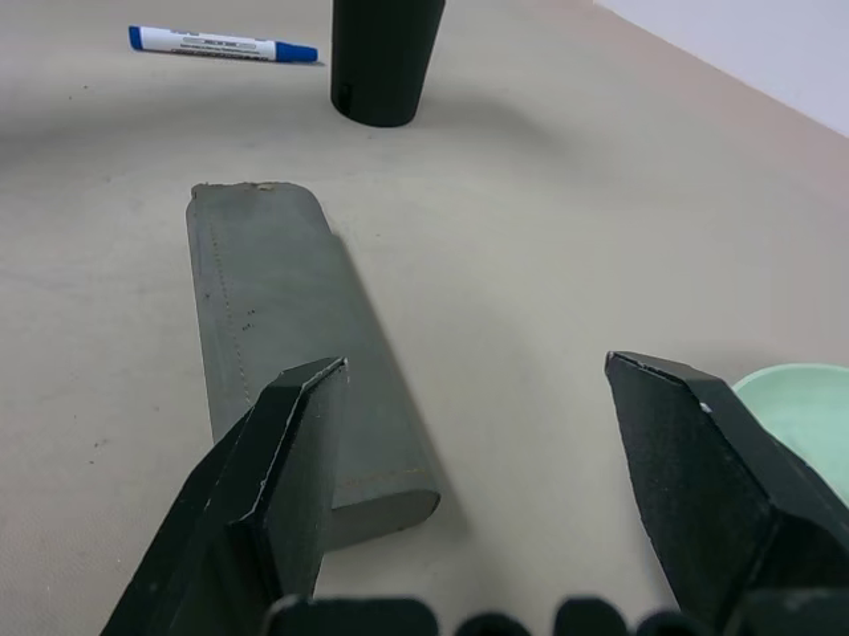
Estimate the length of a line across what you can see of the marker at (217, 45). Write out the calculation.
Physical span ~ 12.2 cm
Edges: (129, 37), (318, 56)
Span in pixels = sqrt((318 - 129)**2 + (56 - 37)**2) = 190 px
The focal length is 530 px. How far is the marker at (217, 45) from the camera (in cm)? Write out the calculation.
Depth = focal length * physical span / span in pixels = 530 * 12.2 / 190 = 34.0 cm
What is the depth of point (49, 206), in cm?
22.7
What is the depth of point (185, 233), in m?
0.233
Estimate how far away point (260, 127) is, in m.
0.304
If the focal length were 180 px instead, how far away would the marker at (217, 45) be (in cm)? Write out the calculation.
Depth = focal length * physical span / span in pixels = 180 * 12.2 / 190 = 11.6 cm
